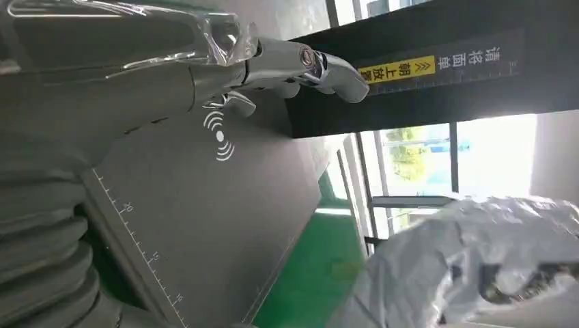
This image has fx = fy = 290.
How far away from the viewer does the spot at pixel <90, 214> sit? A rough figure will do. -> 0.21 meters
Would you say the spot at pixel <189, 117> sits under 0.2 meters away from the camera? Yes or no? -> no
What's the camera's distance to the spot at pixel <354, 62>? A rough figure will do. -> 0.40 meters
